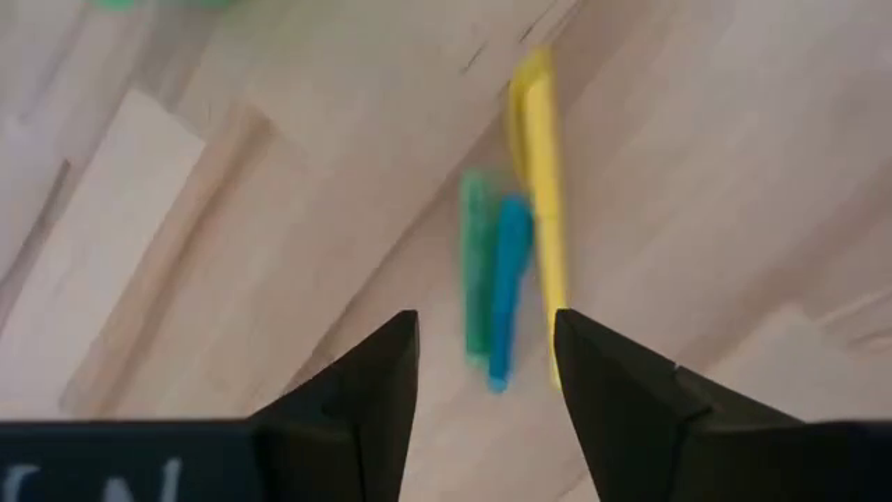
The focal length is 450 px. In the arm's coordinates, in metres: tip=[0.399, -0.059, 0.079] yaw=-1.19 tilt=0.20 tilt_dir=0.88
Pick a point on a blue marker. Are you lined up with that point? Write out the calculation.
Blue marker: at (509, 285)
Spot straight below the gripper: (493, 266)
Gap right in the picture ≈ 0.007 m
Gap up in the picture ≈ -0.007 m
Picture right, in the arm's axes = (cos(yaw), sin(yaw)) = (cos(-1.19), sin(-1.19)) = (0.372, -0.928)
Picture up, in the arm's axes = (-sin(yaw), cos(yaw)) = (0.928, 0.372)
Move = gap right × picture right + gap up × picture up = 0.007 × (0.372, -0.928) + (-0.007) × (0.928, 0.372) = (-0.004, -0.009) m
New position = tip + move = (0.399, -0.059) + (-0.004, -0.009) = (0.395, -0.068) m
Length of the move = √((-0.004)² + (-0.009)²) = 0.010 m
Lined up (within 0.02 m)? 0.010 < 0.02, so yes
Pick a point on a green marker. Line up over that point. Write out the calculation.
Green marker: at (474, 272)
Spot straight below the gripper: (493, 266)
Gap right in the picture ≈ -0.008 m
Gap up in the picture ≈ -0.003 m
Picture right, in the arm's axes = (cos(yaw), sin(yaw)) = (cos(-1.19), sin(-1.19)) = (0.372, -0.928)
Picture up, in the arm's axes = (-sin(yaw), cos(yaw)) = (0.928, 0.372)
Move = gap right × picture right + gap up × picture up = -0.008 × (0.372, -0.928) + (-0.003) × (0.928, 0.372) = (-0.006, 0.006) m
New position = tip + move = (0.399, -0.059) + (-0.006, 0.006) = (0.393, -0.053) m
Length of the move = √((-0.006)² + 0.006²) = 0.008 m
Lined up to begin with (within 0.02 m)? 0.008 < 0.02, so yes
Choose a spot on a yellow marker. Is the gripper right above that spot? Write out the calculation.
Yellow marker: at (537, 197)
Spot straight below the gripper: (493, 266)
Gap right in the picture ≈ 0.017 m
Gap up in the picture ≈ 0.030 m
Picture right, in the arm's axes = (cos(yaw), sin(yaw)) = (cos(-1.19), sin(-1.19)) = (0.372, -0.928)
Picture up, in the arm's axes = (-sin(yaw), cos(yaw)) = (0.928, 0.372)
Move = gap right × picture right + gap up × picture up = 0.017 × (0.372, -0.928) + 0.030 × (0.928, 0.372) = (0.034, -0.005) m
New position = tip + move = (0.399, -0.059) + (0.034, -0.005) = (0.433, -0.064) m
Length of the move = √(0.034² + (-0.005)²) = 0.034 m
Lined up (within 0.02 m)? 0.034 ≥ 0.02, so no
